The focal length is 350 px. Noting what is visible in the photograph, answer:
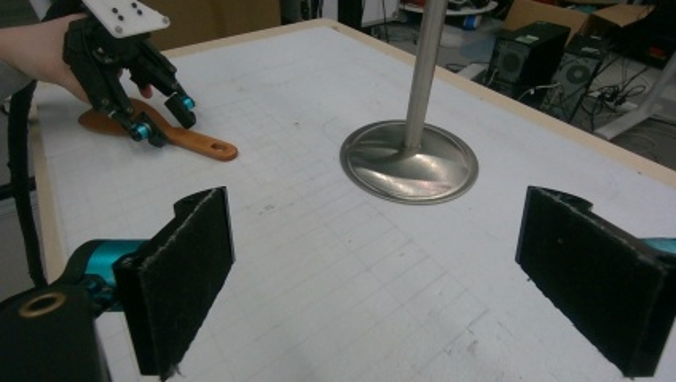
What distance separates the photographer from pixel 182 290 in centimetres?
7.0

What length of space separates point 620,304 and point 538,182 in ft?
1.06

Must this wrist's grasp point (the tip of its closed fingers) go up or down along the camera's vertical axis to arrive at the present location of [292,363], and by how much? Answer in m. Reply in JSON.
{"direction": "down", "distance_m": 0.098}

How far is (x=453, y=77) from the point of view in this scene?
1.770ft

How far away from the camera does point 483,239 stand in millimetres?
291

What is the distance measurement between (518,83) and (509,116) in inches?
53.31

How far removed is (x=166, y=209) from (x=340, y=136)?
20.1 cm

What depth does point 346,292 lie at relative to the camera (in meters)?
0.25

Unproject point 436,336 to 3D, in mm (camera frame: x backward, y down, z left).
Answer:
(-227, 95, -65)

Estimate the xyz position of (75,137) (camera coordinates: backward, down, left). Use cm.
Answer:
(-40.7, -6.4, 31.0)

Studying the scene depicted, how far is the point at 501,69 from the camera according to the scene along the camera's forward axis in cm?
160.5

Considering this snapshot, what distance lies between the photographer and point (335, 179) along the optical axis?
0.35 m

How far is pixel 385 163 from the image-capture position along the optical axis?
358mm

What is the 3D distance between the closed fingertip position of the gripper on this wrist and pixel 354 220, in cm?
19.4

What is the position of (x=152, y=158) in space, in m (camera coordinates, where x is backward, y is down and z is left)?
(-0.377, -0.037, 0.202)

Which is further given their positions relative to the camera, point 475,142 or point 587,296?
point 475,142

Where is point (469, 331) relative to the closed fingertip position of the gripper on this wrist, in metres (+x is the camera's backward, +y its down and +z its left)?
(-0.117, 0.085, -0.079)

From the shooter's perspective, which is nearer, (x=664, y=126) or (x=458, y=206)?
(x=458, y=206)

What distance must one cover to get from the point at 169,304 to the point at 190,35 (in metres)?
2.20

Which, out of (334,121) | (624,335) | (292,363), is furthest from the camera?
(334,121)

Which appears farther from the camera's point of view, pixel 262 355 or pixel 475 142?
pixel 475 142

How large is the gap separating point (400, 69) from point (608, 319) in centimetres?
54.0

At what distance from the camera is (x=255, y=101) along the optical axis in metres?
0.47

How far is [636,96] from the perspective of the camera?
1806mm

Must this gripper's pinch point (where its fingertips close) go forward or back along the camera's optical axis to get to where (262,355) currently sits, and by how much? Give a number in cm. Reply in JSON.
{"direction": "forward", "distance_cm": 10.4}

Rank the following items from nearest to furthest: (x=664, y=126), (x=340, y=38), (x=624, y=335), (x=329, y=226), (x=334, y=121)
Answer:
1. (x=624, y=335)
2. (x=329, y=226)
3. (x=334, y=121)
4. (x=340, y=38)
5. (x=664, y=126)

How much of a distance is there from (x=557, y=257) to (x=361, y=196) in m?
0.25
